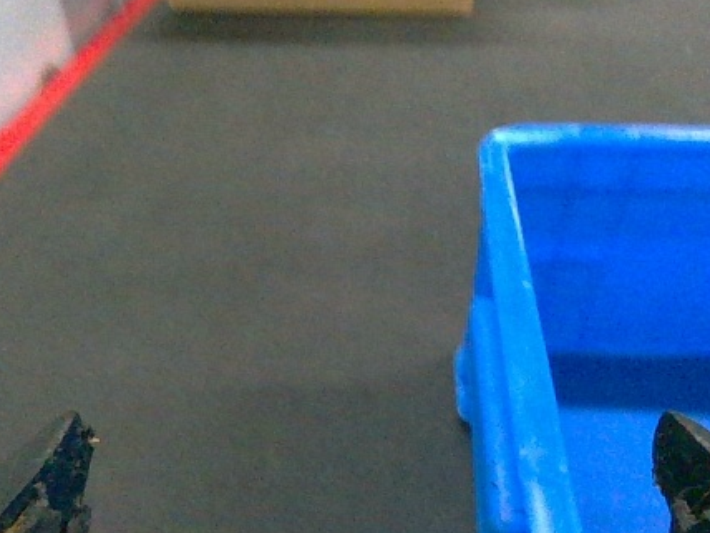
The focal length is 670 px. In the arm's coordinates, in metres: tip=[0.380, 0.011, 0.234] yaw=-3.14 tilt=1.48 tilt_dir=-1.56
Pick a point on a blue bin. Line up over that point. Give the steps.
Blue bin: at (682, 216)
Spot straight below the gripper: below the picture
Error right in the picture ≈ 0.181 m
Error up in the picture ≈ 0.244 m
Picture right, in the arm's axes = (cos(yaw), sin(yaw)) = (cos(-3.14), sin(-3.14)) = (-1.000, -0.002)
Picture up, in the arm's axes = (-sin(yaw), cos(yaw)) = (0.002, -1.000)
Move = error right × picture right + error up × picture up = 0.181 × (-1.000, -0.002) + 0.244 × (0.002, -1.000) = (-0.181, -0.244) m
Goal = tip + move = (0.380, 0.011) + (-0.181, -0.244) = (0.199, -0.233) m
Distance to move = √((-0.181)² + (-0.244)²) = 0.304 m
Lined up before the move (within 0.02 m)? 0.304 ≥ 0.02, so no
